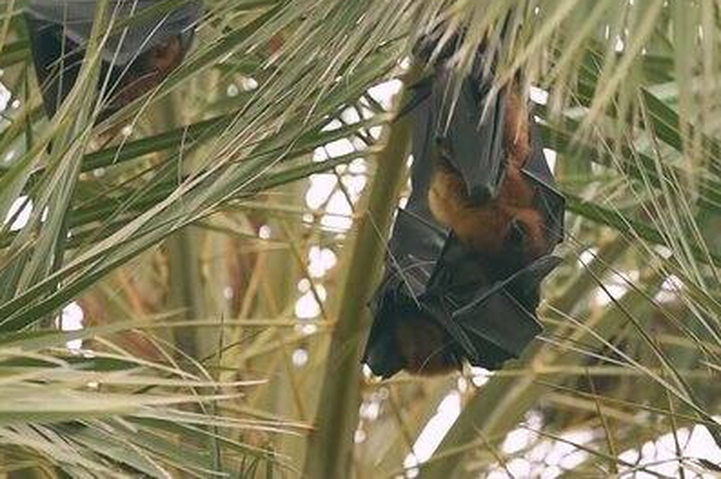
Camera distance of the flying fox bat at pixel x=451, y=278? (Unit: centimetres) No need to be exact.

about 315cm

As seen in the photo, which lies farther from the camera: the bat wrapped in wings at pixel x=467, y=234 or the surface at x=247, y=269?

the surface at x=247, y=269

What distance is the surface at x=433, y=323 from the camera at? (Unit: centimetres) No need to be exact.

about 317cm

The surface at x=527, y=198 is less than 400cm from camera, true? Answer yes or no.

yes

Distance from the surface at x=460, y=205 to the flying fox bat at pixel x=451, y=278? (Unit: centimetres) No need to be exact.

about 7cm

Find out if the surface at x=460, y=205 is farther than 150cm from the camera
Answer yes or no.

yes

